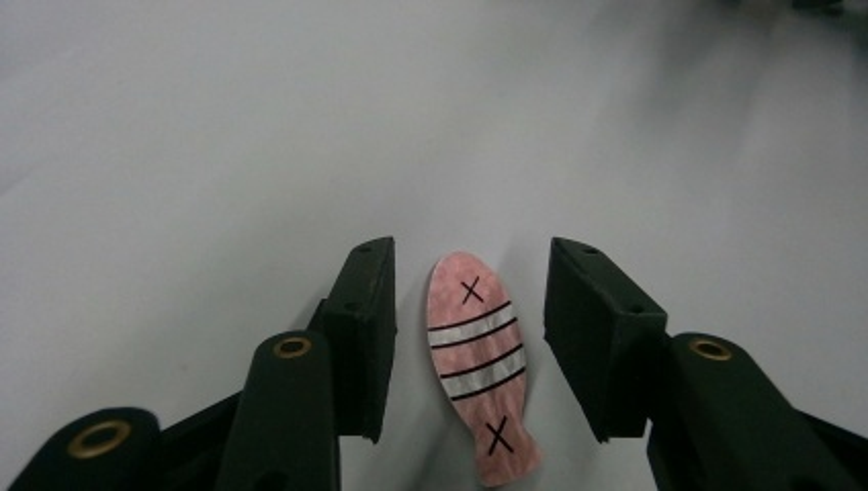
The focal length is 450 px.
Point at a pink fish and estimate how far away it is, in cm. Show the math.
Pixel: (473, 336)
Endpoints: (441, 377), (525, 357)
Size in pixels = sqrt((525 - 441)^2 + (377 - 357)^2) = 86 px
Real size: about 2.1 cm
Depth = focal length * real size / size in pixels = 450 * 2.1 / 86 = 11.0 cm
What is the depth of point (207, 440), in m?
0.06
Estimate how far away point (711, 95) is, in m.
0.18
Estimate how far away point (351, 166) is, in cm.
14.2
